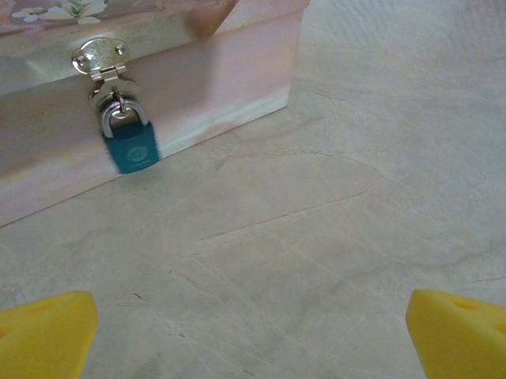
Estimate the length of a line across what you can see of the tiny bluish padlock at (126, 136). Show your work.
Physical size ~ 2.4 cm
Edges: (106, 145), (151, 125)
Size in the image = sqrt((151 - 106)**2 + (145 - 125)**2) = 49 px
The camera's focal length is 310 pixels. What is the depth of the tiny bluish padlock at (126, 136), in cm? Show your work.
Depth = focal length * physical size / size in the image = 310 * 2.4 / 49 = 15.2 cm
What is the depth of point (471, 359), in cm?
6.9
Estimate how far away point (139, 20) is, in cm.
12.7
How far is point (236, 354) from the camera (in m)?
0.131
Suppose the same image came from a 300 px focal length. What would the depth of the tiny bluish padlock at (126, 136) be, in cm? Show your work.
Depth = focal length * physical size / size in the image = 300 * 2.4 / 49 = 14.7 cm
